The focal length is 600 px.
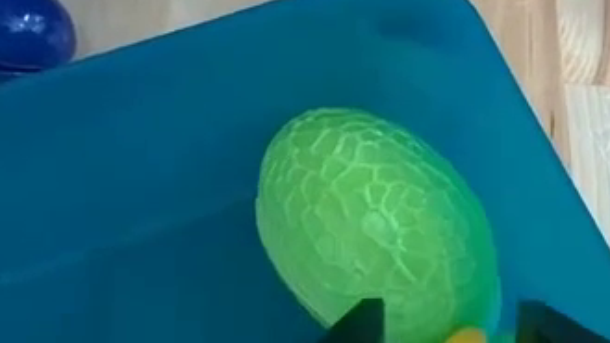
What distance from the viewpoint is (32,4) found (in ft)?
0.627

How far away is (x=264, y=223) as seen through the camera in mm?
146

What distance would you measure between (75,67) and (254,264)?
0.073 m

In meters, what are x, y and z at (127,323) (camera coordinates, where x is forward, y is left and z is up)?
(0.172, 0.048, -0.042)

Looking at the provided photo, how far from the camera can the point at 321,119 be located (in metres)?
0.147

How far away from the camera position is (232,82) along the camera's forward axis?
0.475 feet

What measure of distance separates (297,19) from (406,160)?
0.126 ft

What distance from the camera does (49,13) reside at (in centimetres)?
19.3

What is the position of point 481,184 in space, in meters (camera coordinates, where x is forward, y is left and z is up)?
(0.135, -0.040, -0.003)

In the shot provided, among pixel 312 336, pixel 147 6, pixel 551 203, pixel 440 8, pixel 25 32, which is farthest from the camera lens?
pixel 147 6

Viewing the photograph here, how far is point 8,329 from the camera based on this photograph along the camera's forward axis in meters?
0.174

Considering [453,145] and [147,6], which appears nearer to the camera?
[453,145]

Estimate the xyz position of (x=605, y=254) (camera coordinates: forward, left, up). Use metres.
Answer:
(0.102, -0.054, -0.015)

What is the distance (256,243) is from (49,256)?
0.186ft

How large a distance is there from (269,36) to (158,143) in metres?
0.040

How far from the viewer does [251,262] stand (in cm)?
17.6

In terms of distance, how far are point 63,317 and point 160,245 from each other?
3.1 centimetres

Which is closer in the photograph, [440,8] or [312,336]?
[440,8]

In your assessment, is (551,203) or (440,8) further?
(440,8)

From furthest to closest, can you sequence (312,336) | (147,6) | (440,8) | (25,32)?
(147,6), (25,32), (312,336), (440,8)

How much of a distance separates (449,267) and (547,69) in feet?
0.336

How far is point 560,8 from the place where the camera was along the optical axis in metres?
0.208

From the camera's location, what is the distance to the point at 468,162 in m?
0.137
